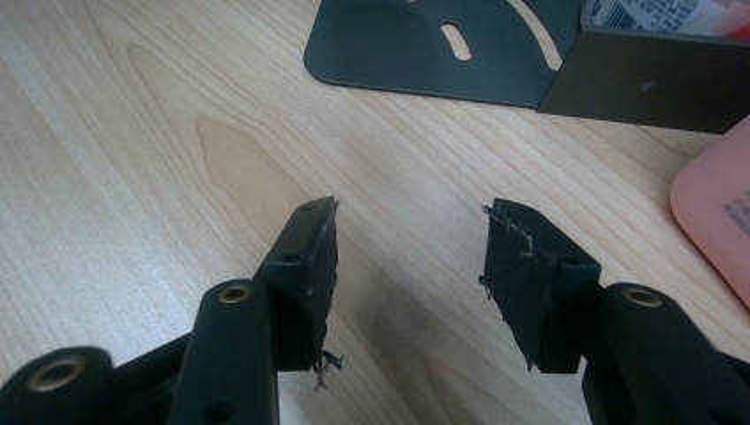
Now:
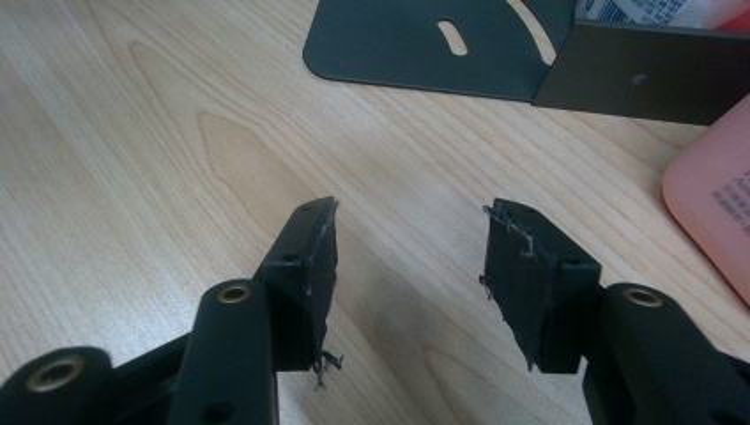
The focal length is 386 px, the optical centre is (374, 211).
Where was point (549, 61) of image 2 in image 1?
[555, 66]
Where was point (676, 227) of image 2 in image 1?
[684, 238]
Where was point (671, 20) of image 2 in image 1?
[680, 27]
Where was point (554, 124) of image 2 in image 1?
[559, 131]
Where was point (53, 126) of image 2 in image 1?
[49, 131]
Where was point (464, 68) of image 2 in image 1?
[468, 73]
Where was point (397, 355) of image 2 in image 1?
[398, 369]
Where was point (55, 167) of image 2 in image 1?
[51, 173]
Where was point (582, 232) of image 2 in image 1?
[588, 243]
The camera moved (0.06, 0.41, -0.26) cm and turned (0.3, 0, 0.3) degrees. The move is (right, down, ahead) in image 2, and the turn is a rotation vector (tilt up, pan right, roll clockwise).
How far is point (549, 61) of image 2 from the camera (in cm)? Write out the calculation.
In image 1: (555, 66)
Lens distortion: small
Without the rotation = (555, 66) rotated by (-0.3, 0, -0.3) degrees = (554, 67)
Disparity in y = 67 − 61 = 6 px, too small to triangulate
Estimated depth ≈ 17.2 cm
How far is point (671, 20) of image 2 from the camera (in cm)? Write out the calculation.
In image 1: (680, 27)
Lens distortion: small
Without the rotation = (680, 27) rotated by (-0.3, 0, -0.3) degrees = (678, 28)
Disparity in y = 28 − 20 = 8 px, too small to triangulate
Estimated depth ≈ 13.3 cm
